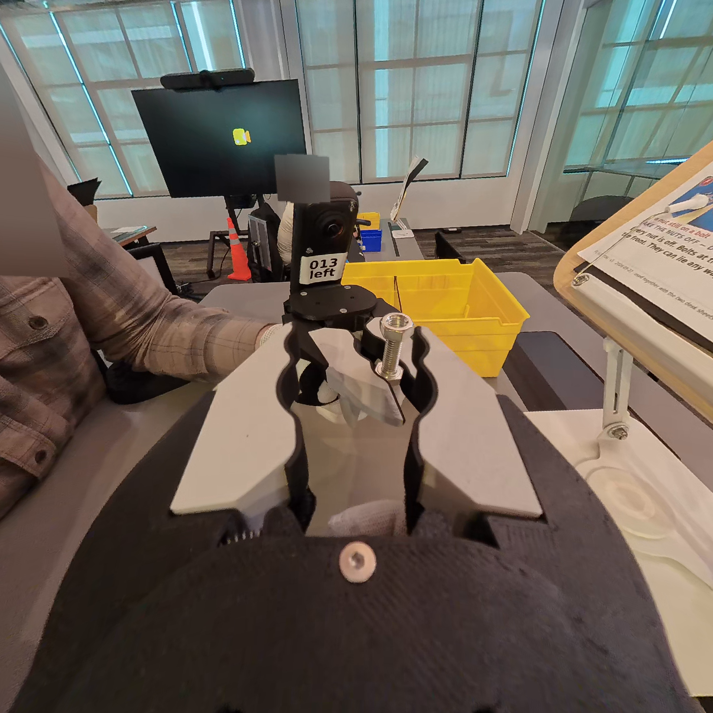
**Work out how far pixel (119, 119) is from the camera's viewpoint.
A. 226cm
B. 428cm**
B. 428cm

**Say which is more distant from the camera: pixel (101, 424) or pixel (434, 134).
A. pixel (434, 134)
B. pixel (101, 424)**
A. pixel (434, 134)

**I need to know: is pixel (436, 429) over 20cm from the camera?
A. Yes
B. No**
B. No

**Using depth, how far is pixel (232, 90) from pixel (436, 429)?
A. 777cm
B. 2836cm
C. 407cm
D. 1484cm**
C. 407cm

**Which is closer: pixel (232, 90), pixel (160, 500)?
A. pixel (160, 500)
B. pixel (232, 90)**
A. pixel (160, 500)

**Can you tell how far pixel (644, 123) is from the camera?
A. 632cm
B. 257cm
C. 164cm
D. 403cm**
D. 403cm

